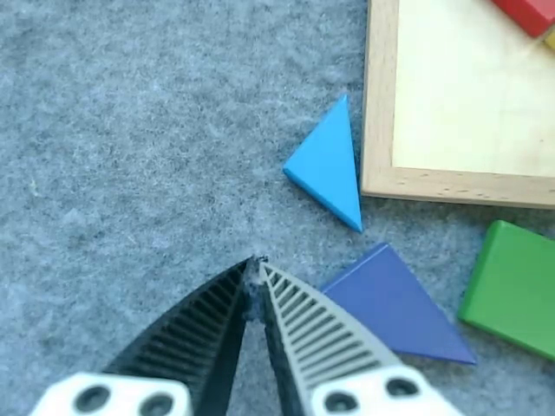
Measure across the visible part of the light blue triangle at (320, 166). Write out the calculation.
Real span ≈ 2.3 cm
Opposite edges: (283, 171), (354, 163)
Span in the image = √((354 - 283)² + (171 - 163)²) = 71 px
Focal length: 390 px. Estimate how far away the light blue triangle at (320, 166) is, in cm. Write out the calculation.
Distance = focal length × real span / span in the image = 390 × 2.3 / 71 = 12.6 cm
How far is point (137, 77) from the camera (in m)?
0.14
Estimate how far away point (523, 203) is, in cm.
12.2
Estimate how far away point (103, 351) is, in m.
0.13
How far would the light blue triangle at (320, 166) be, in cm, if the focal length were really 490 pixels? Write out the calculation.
Distance = focal length × real span / span in the image = 490 × 2.3 / 71 = 15.9 cm
